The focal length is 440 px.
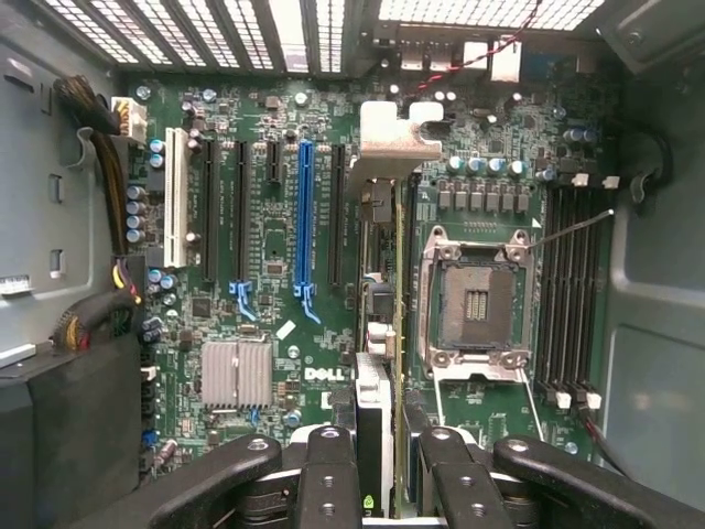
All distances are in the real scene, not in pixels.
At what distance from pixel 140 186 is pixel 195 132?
0.05 meters

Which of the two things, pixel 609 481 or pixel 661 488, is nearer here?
pixel 609 481

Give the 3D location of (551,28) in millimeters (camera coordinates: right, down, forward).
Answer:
(114, -138, 245)

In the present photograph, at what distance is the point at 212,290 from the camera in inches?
11.21

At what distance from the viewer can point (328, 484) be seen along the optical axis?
84 millimetres

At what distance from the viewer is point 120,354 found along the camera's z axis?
240 millimetres

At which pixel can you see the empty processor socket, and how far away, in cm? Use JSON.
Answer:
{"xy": [473, 299], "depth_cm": 29.0}

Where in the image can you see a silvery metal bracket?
(388,136)

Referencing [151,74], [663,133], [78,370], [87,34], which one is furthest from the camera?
[151,74]

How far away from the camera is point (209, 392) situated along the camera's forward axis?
28.0cm

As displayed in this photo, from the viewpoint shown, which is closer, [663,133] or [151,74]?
[663,133]

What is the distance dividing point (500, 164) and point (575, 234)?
70 millimetres

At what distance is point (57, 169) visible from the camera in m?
0.22

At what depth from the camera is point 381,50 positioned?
10.45 inches

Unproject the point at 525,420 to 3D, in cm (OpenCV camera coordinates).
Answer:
(12.1, 10.4, 29.9)

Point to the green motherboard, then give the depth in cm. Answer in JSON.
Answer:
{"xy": [264, 252], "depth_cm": 28.4}

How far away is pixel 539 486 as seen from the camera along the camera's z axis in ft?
0.31

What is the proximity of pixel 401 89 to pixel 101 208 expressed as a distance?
20.1cm

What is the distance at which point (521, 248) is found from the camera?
0.28 metres

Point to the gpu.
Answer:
(381,209)

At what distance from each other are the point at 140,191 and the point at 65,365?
12.3 cm
